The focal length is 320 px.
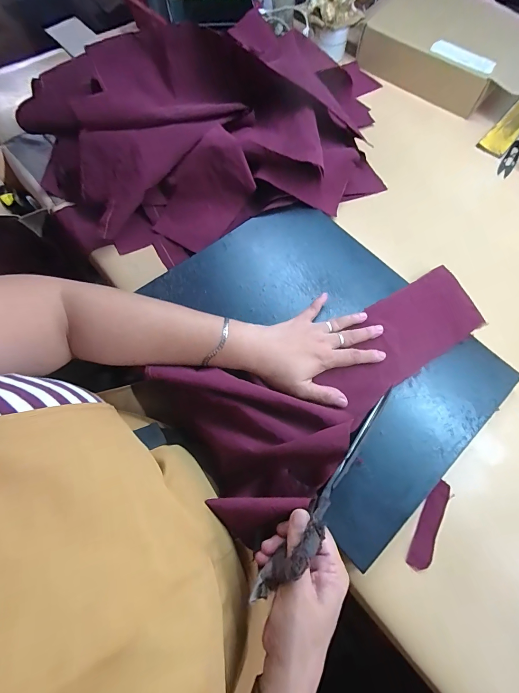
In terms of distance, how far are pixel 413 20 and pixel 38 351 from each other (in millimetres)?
841

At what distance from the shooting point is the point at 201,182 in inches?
17.57

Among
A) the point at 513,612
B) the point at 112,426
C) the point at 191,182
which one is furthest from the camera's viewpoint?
the point at 191,182

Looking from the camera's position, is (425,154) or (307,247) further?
(425,154)

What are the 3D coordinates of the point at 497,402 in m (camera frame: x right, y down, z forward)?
(0.279, 0.062, 0.372)

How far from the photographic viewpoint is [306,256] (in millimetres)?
448

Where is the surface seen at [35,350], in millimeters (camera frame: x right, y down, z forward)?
(-193, 1, 285)

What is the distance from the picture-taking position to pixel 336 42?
0.602 m

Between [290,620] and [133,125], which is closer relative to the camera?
[290,620]

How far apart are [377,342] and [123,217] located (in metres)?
0.377

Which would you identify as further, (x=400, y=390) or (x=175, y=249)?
(x=175, y=249)

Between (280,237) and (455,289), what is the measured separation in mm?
247

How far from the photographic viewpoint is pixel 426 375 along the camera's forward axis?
1.267 ft

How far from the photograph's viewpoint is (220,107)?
0.476 meters

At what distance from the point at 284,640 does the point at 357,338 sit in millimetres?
289

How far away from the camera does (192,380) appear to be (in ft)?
1.122

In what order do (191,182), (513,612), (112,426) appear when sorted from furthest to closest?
(191,182)
(513,612)
(112,426)

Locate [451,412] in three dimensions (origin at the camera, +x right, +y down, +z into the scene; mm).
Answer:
(222, 74, 369)

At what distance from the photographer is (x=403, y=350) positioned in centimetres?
39.5

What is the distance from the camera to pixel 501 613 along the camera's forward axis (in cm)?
32.1

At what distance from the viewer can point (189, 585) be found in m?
0.213

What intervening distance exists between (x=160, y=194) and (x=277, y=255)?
0.194 m

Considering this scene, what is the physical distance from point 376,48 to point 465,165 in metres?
0.290
